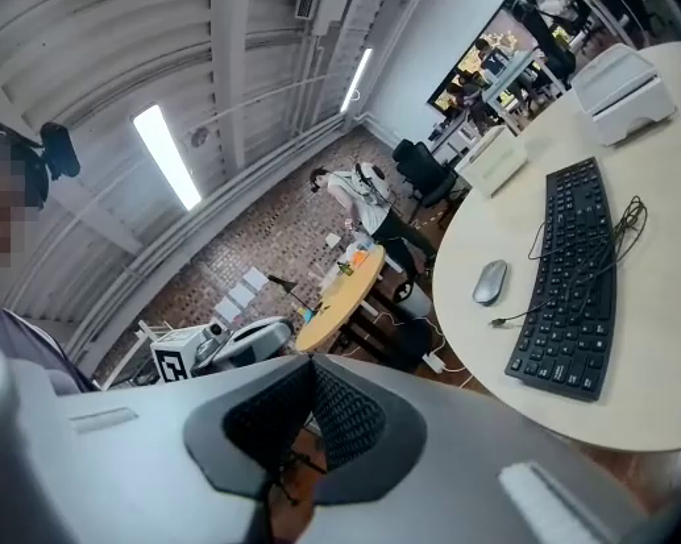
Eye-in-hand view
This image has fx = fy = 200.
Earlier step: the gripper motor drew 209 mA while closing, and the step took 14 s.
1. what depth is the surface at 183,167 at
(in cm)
~118 centimetres
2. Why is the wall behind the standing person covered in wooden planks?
It isn't; that wall is brick.
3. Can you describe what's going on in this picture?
A tilted wide-angle view from a gripper shows a workspace with a black keyboard and a mouse on a pale round table, while a person stands by a smaller table near a brick wall.
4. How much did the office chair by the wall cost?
I can't tell the chair's price from a photo.
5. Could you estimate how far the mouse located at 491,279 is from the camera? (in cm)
~35 centimetres
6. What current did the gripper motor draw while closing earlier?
209 mA
